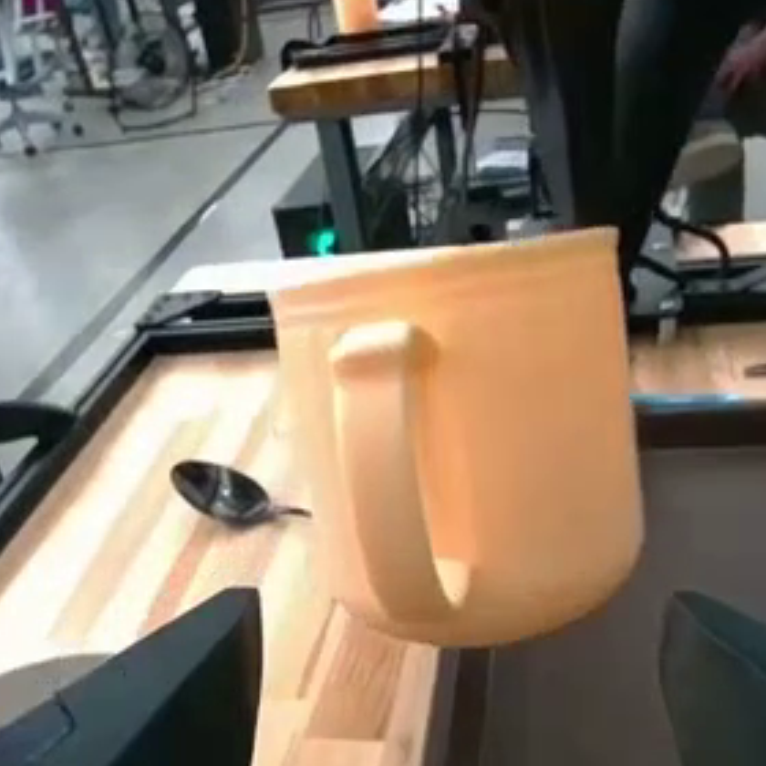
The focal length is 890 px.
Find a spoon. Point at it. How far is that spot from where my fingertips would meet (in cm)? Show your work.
Where the fingertips would meet: pixel (476, 639), depth ≈ 11.0 cm
Spoon: pixel (231, 496), depth ≈ 54.4 cm
Ahead = object depth - fingertip depth = 54.4 - 11.0 = 43.4 cm
Right of the fingertips ≈ -11.0 cm
Down from the fingertips ≈ -1.2 cm
Total distance = √(ahead² + right² + down²) = √(43.4² + (-11.0)² + (-1.2)²) = 44.8 cm
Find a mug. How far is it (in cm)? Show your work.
Pixel: (471, 433)
Edge pixels: (434, 249), (478, 646)
Size in pixels = √((478 - 434)² + (646 - 249)²) = 399 px
True size ≈ 8.7 cm
Depth = focal length · true size / size in pixels = 890 · 8.7 / 399 = 19.4 cm
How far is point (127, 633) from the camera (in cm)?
48.2
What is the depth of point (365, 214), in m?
1.808
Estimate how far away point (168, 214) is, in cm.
386.6
